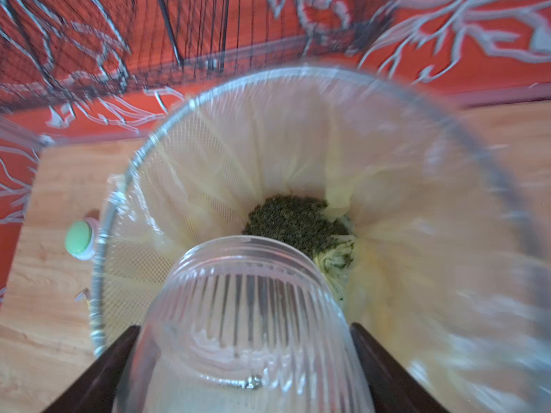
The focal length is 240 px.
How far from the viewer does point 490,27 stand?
32.7cm

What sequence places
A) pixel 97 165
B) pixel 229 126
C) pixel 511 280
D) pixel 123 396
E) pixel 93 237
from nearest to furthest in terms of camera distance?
pixel 123 396, pixel 511 280, pixel 229 126, pixel 93 237, pixel 97 165

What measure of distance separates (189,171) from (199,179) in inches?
0.82

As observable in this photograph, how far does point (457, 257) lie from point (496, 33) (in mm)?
355

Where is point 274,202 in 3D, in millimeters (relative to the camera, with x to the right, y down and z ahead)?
(-5, -7, 391)

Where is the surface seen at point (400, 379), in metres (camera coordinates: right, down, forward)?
(0.035, 0.046, 0.074)

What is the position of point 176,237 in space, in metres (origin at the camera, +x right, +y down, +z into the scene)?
(-0.103, 0.030, 0.234)

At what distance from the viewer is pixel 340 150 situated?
20.1 cm

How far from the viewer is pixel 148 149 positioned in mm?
178

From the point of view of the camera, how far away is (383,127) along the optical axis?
0.16 metres

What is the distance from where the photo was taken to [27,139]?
58.6 centimetres

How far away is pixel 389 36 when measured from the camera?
0.34 m

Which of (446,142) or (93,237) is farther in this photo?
(93,237)

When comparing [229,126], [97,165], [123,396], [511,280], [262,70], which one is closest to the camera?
[123,396]

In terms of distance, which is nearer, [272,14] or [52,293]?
[272,14]

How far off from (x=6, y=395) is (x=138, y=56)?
73.6 centimetres

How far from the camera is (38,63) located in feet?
1.18

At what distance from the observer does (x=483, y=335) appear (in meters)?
0.12

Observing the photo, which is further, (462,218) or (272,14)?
(272,14)

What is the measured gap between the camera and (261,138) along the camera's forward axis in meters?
0.23

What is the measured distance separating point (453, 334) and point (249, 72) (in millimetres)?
185

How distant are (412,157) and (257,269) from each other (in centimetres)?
12.4
